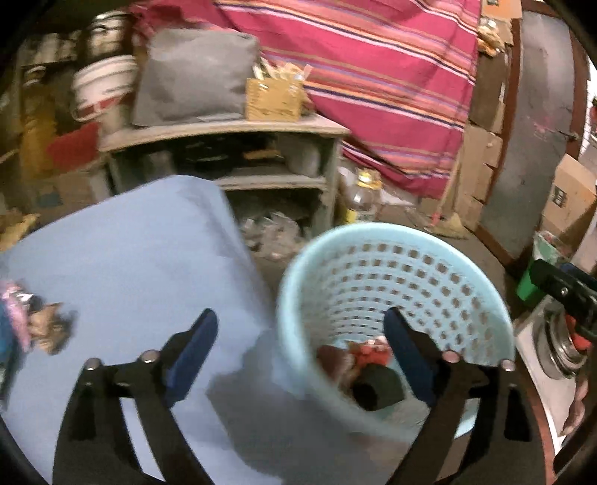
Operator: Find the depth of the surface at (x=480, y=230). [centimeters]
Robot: Roughly 124.1 centimeters.
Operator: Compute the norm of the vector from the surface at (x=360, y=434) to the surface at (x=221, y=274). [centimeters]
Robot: Roughly 18.5 centimeters.
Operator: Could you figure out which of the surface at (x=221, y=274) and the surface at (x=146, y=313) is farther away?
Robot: The surface at (x=221, y=274).
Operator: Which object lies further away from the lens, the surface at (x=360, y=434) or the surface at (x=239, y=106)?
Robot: The surface at (x=239, y=106).
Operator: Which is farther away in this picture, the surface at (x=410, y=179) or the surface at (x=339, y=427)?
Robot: The surface at (x=410, y=179).
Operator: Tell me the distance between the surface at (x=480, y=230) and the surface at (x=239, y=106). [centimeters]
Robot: Roughly 162.4 centimeters.
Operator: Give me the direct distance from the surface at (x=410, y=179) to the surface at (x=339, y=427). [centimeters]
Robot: Roughly 137.4 centimeters.
